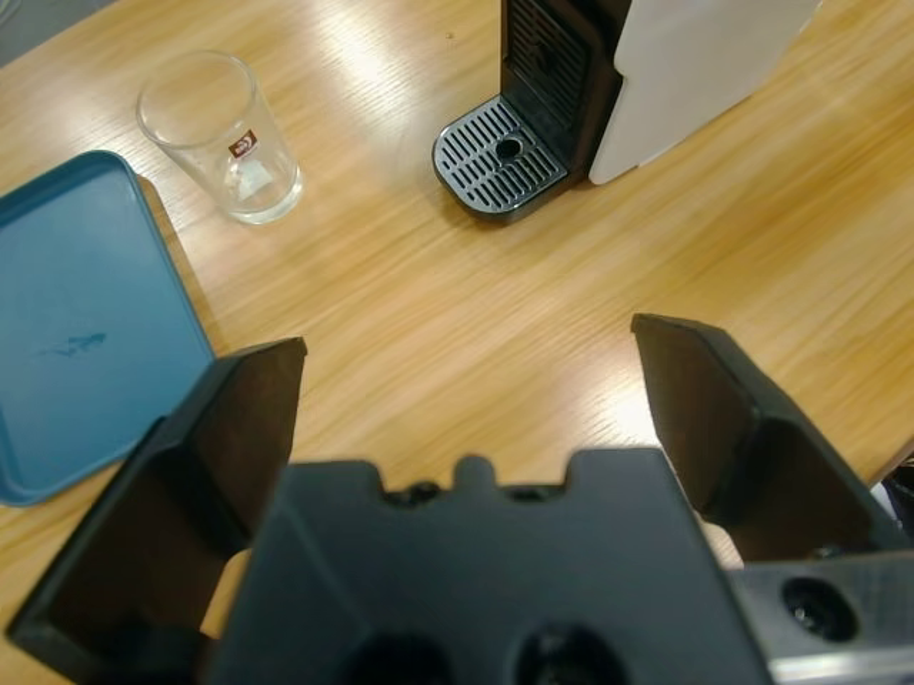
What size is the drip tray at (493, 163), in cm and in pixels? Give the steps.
Physical span ≈ 8.5 cm
Edge pixels: (457, 122), (532, 207)
Span in the image = √((532 − 457)² + (207 − 122)²) = 113 px
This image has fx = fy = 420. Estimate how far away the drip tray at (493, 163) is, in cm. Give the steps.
Distance = focal length × physical span / span in the image = 420 × 8.5 / 113 = 31.6 cm
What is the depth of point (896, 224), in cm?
31.7
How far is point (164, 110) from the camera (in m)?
0.261
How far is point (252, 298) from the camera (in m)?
0.309
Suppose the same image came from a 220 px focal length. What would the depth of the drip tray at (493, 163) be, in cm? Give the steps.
Distance = focal length × physical span / span in the image = 220 × 8.5 / 113 = 16.5 cm
